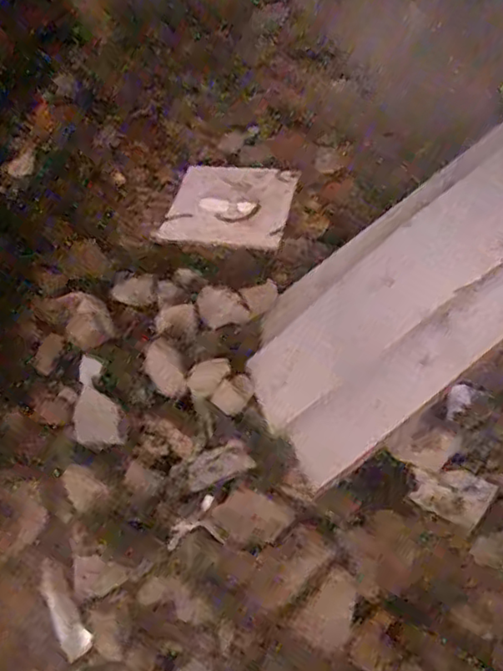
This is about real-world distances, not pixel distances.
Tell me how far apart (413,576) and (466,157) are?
1.315 ft

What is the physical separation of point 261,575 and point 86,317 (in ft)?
1.192

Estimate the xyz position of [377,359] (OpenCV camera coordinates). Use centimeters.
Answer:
(11.2, 2.1, 57.0)

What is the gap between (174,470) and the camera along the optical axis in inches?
21.83

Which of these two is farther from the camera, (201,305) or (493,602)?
(201,305)

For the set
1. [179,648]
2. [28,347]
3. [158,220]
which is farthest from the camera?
[158,220]

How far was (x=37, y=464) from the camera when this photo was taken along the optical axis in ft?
1.809

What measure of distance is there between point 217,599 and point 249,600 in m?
0.025

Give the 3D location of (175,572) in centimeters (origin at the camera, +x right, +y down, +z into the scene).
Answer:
(-6.0, 18.6, 49.6)

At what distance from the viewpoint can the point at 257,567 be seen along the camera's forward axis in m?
0.494

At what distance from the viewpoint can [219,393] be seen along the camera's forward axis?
60.2cm

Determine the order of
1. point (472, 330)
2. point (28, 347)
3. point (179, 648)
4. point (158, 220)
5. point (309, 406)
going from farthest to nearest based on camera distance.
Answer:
point (158, 220) → point (28, 347) → point (309, 406) → point (472, 330) → point (179, 648)

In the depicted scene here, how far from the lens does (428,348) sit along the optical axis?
534 mm

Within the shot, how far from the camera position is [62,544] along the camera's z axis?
1.655 feet

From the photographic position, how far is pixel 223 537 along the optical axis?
20.13 inches

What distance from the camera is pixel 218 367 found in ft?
2.011

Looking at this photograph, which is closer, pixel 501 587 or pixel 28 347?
pixel 501 587

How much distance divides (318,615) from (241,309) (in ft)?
1.115

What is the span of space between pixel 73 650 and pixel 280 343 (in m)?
0.338

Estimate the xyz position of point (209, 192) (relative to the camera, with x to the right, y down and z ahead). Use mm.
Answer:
(-61, -206, 894)

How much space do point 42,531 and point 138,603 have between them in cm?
9.9

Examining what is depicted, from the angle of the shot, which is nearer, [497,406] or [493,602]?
[493,602]

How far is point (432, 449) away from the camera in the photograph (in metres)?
0.581
